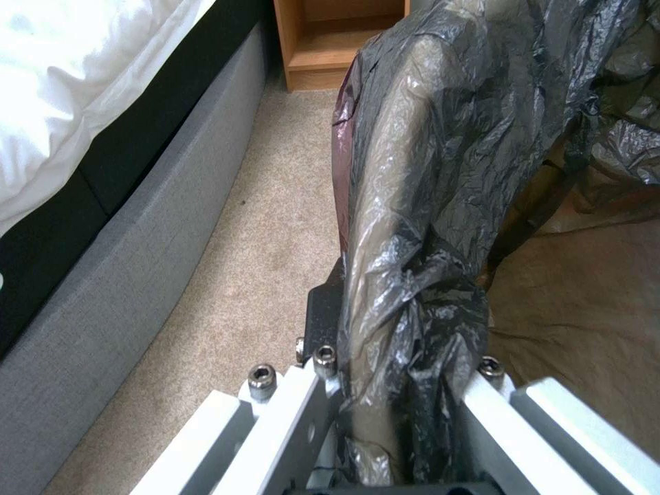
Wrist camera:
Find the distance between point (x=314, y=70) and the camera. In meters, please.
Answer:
About 0.997 m.
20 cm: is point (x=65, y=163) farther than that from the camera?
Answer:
Yes.
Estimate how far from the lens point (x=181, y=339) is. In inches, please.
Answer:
About 25.7 in.
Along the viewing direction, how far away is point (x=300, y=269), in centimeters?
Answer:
About 68.1 cm.
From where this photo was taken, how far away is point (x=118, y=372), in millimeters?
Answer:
About 597 mm.
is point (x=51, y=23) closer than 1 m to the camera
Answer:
Yes.
